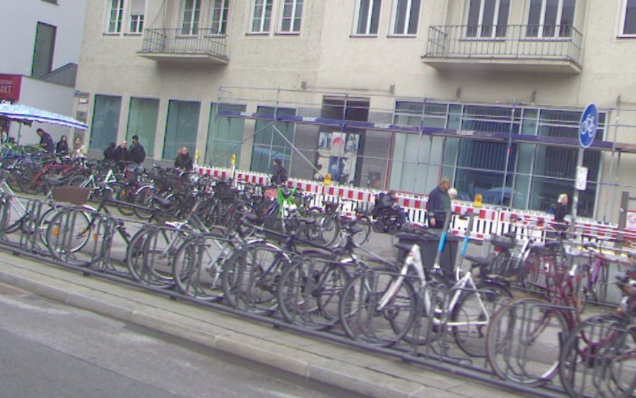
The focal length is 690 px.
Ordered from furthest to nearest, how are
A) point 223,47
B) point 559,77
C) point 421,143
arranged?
point 223,47, point 421,143, point 559,77

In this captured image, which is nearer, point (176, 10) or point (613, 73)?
point (613, 73)

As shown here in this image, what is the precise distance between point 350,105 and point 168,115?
28.5ft

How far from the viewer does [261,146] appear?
27.9 meters

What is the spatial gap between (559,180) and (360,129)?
24.7 ft

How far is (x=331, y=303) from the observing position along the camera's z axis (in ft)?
25.3

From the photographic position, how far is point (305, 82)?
26.0 meters

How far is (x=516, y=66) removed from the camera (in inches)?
790

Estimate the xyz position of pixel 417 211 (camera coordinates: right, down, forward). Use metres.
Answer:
(3.38, 0.41, 22.91)

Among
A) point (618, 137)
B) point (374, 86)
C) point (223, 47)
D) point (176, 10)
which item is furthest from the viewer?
point (176, 10)

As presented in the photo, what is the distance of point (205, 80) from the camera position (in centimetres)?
2960

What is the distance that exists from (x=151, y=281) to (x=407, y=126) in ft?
48.2

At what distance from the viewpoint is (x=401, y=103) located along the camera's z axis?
23.5m

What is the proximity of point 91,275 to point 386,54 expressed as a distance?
17.4m

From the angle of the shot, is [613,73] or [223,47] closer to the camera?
[613,73]

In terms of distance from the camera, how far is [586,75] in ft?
63.7

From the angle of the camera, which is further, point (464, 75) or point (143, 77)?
point (143, 77)

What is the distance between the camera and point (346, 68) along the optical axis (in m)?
25.1

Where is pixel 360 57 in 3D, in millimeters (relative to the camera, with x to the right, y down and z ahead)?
(1571, -4849, 24655)

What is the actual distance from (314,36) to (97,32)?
1330cm

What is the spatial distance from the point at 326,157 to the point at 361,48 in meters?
3.97

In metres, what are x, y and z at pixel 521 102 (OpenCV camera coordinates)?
(6.29, -2.87, 20.65)

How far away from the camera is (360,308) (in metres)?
7.42
